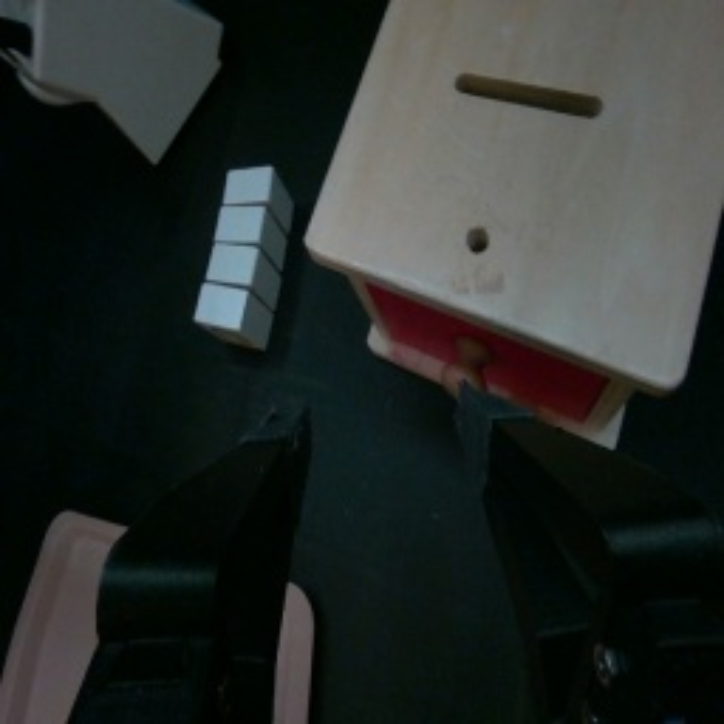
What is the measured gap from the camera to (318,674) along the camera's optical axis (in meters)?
0.228

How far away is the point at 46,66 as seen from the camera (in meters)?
0.268

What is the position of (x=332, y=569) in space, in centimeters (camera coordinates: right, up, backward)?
(-1.7, -8.5, -23.9)

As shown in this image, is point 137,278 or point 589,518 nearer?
point 589,518

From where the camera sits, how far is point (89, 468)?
307 mm

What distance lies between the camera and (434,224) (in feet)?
0.535

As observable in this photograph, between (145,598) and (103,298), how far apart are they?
12.87 inches

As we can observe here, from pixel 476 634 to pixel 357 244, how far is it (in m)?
0.149

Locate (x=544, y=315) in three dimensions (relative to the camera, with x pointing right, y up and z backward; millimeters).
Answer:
(59, 11, -144)

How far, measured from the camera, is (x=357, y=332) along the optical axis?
0.270 meters

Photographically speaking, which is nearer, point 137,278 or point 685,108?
point 685,108

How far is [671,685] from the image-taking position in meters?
0.063

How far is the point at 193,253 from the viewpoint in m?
0.325

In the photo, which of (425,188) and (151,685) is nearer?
(151,685)

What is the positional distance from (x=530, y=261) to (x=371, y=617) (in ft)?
0.510

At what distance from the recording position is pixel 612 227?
144 mm

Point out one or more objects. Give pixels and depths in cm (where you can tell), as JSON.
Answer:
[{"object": "drawer box", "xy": [524, 199], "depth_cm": 15.5}, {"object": "handle", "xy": [468, 352]}]

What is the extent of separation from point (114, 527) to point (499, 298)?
0.862 ft
